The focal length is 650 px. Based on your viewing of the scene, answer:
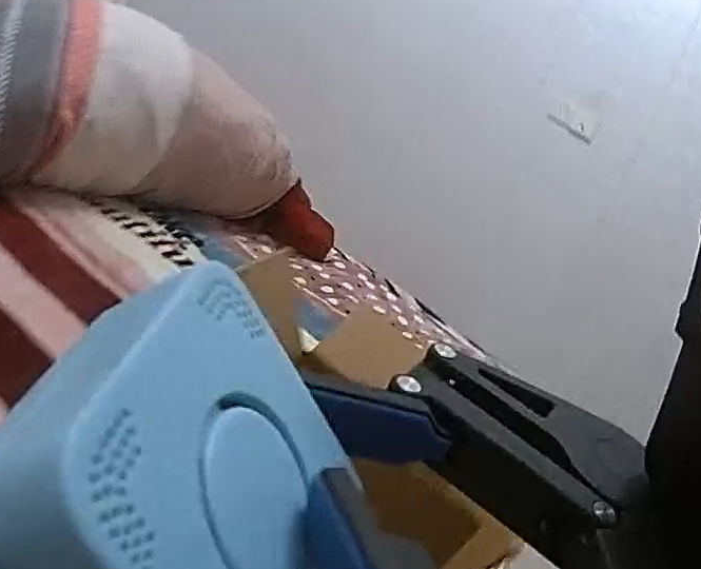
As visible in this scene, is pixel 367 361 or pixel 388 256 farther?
pixel 388 256

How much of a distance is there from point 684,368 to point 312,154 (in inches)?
95.45

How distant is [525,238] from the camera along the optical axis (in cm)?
214.9

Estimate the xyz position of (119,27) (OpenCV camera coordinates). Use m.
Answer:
(-0.275, -0.331, 0.738)

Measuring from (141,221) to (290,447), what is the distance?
0.747 m

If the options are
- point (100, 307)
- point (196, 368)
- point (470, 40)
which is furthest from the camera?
point (470, 40)

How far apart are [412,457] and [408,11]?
7.831 ft

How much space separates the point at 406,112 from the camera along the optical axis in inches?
91.39

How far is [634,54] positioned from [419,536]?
2.108 metres

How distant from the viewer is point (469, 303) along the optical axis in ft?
7.384

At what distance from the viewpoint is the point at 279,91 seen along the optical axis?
2555 mm

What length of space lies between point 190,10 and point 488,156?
1.545m

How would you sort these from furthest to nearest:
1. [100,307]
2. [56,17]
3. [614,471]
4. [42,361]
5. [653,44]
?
[653,44] → [56,17] → [100,307] → [42,361] → [614,471]

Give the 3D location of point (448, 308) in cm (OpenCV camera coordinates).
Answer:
(35.2, 8.0, 228.7)

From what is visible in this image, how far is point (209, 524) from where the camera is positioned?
0.305 ft

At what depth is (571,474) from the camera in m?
0.160

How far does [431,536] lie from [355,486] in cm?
16.2

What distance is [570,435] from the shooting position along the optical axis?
172 mm

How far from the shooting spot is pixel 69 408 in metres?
0.081

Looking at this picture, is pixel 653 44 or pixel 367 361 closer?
pixel 367 361

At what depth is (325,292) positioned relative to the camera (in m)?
0.918

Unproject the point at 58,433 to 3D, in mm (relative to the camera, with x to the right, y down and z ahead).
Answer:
(-37, 19, 75)

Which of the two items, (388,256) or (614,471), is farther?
(388,256)
